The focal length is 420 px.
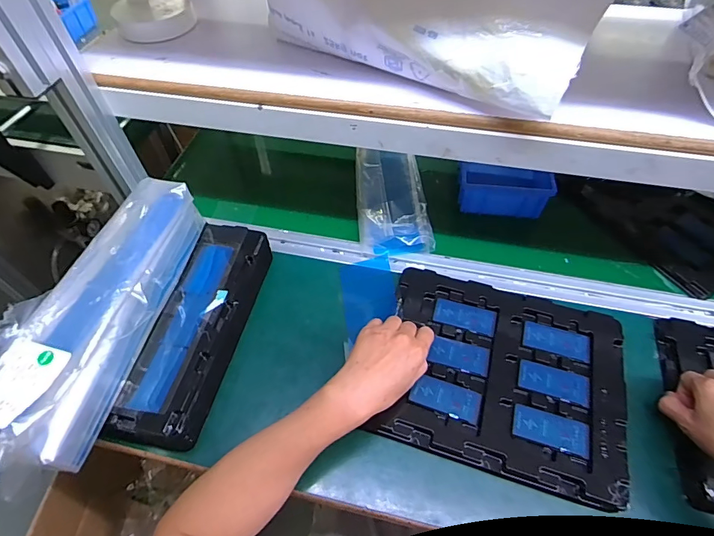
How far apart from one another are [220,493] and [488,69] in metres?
0.465

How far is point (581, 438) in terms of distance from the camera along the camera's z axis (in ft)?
1.419

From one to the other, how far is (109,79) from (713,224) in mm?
851

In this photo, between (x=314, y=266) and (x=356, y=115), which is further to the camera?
(x=314, y=266)

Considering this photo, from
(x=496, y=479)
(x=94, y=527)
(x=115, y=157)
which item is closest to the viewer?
(x=496, y=479)

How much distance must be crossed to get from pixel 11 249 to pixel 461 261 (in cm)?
97.2

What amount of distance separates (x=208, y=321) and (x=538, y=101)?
411 millimetres

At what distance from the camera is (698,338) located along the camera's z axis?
50.6cm

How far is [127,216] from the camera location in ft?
1.605

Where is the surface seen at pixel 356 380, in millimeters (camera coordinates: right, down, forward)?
(0, 109, 406)

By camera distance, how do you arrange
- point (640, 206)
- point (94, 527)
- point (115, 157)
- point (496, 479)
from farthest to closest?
point (94, 527), point (640, 206), point (115, 157), point (496, 479)

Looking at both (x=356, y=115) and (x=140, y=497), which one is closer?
(x=356, y=115)

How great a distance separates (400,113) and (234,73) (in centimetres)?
20.4

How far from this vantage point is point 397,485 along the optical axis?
0.433 meters

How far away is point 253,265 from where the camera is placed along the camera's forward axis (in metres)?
0.554

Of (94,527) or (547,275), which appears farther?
(94,527)

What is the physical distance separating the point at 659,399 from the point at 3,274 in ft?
3.970

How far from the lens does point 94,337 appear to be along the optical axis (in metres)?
0.409

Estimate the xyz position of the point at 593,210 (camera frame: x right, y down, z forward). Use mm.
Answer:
(359, -87, 631)

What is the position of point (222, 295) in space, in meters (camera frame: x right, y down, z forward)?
(-0.164, 0.033, 0.507)

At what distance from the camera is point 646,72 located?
541 mm

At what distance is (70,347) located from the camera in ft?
1.329

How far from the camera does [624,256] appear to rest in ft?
2.001
